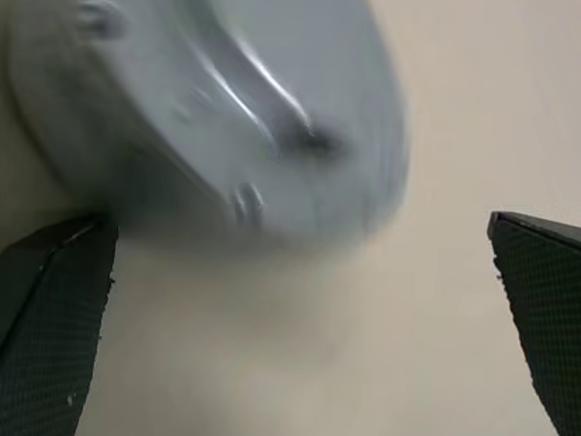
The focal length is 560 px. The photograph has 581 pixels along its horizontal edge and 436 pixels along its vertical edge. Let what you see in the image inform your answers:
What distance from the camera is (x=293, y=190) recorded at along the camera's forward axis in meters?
0.093

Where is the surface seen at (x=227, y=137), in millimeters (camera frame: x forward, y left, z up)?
(80, 9, 12)

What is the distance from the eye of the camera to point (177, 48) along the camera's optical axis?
0.252ft

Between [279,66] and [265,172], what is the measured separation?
0.057ft

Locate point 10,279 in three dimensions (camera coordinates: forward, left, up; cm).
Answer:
(6.6, 3.4, -0.8)

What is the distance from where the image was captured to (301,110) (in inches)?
3.59

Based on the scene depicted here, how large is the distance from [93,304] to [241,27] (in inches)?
1.87

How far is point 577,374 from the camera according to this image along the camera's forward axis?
7.8 cm

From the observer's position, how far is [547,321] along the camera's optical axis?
8.5cm

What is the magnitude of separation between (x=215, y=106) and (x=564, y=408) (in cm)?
6.6

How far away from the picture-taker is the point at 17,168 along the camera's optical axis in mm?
81

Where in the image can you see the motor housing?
[62, 90]

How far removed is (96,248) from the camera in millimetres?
79

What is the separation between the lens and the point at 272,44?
9.0 cm

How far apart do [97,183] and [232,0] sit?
3.6 centimetres
